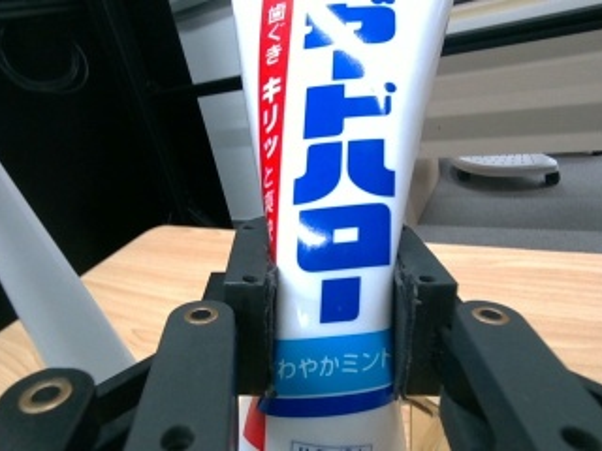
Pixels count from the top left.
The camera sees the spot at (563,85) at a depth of 104.9 cm.
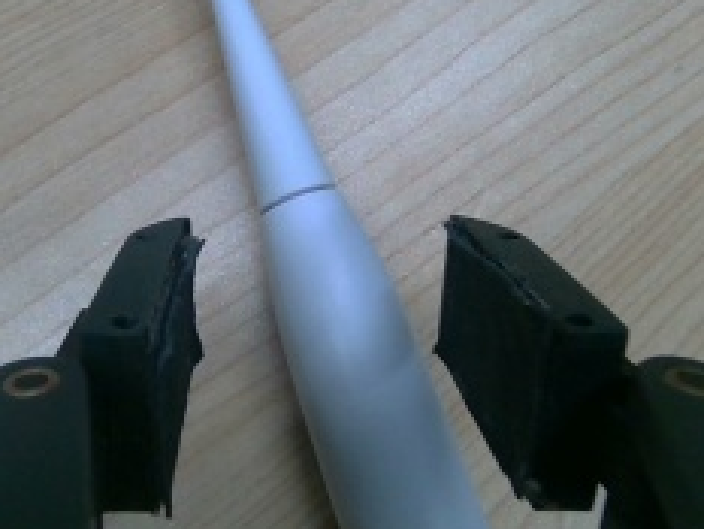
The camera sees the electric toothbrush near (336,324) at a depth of 9.7 cm.
